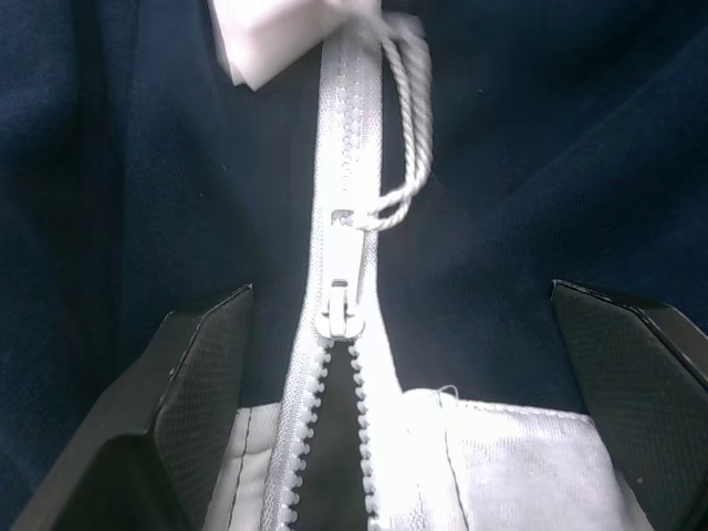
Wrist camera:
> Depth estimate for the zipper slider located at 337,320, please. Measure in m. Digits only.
0.095
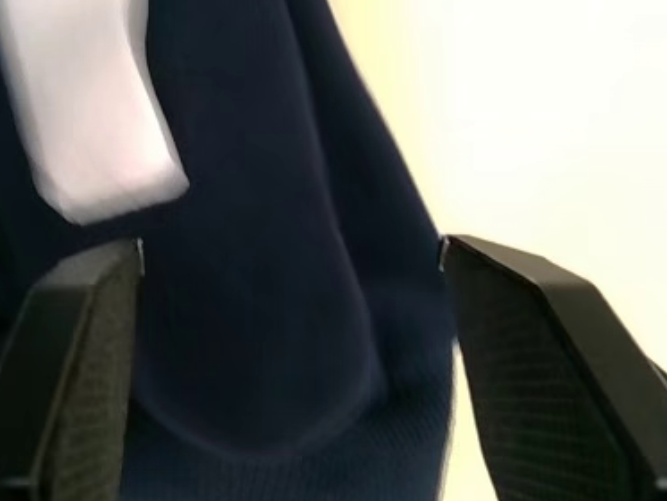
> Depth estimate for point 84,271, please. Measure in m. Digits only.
0.085
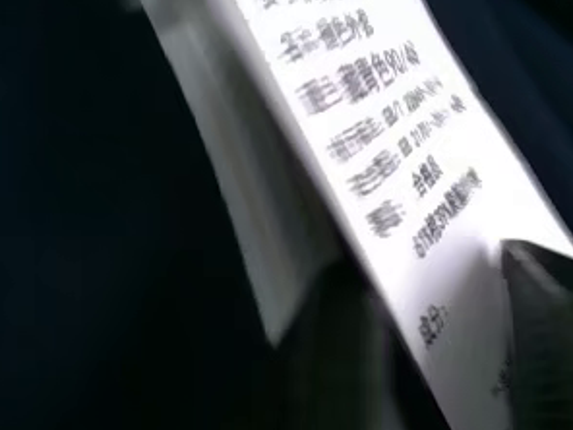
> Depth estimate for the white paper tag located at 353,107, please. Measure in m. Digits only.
0.091
